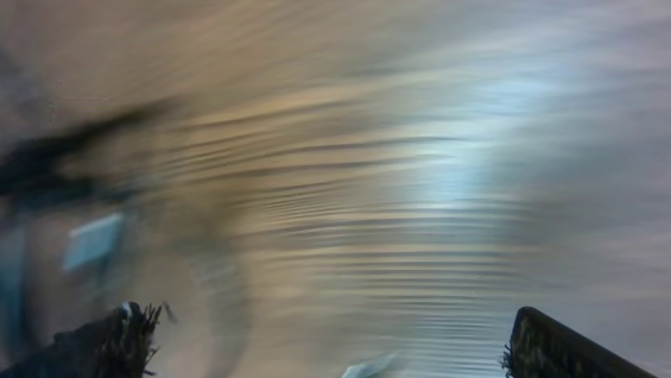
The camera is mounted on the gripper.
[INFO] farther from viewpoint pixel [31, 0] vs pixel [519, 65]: Pixel [31, 0].
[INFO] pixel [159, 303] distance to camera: 26 centimetres.
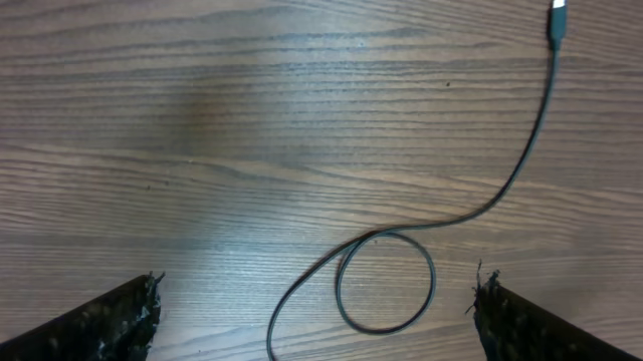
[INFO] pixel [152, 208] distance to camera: 26 centimetres.
